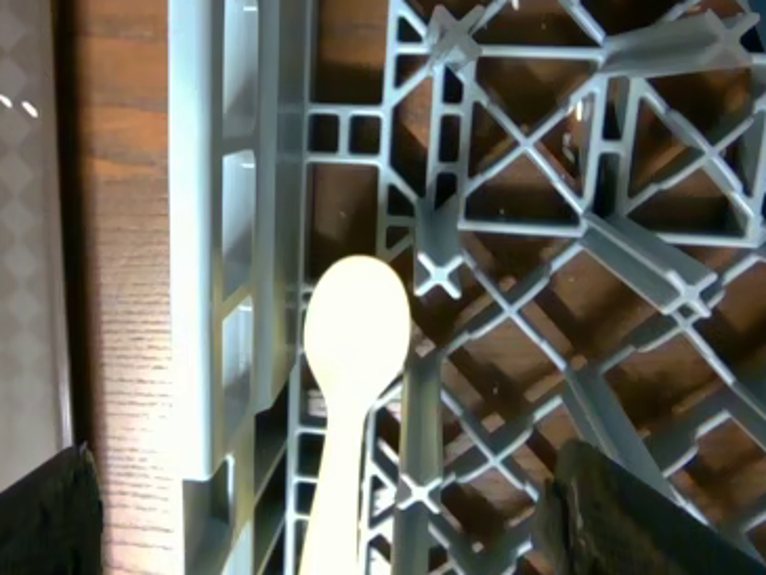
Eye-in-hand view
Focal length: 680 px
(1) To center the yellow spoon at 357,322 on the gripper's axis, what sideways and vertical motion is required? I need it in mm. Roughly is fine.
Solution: 13 mm right and 36 mm down
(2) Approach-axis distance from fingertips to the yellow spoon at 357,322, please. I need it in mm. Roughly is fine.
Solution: 111 mm
